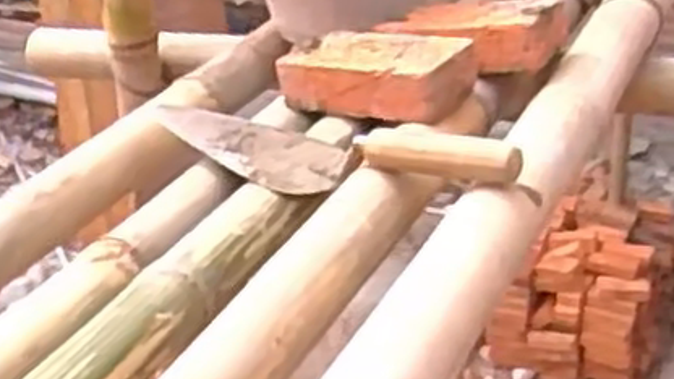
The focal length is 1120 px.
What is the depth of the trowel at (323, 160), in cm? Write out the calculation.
Edges: (167, 132), (521, 158)
Real size ≈ 27.7 cm
Size in pixels = √((521 - 167)² + (158 - 132)²) = 355 px
Distance from the camera = focal length × real size / size in pixels = 1120 × 27.7 / 355 = 87.4 cm
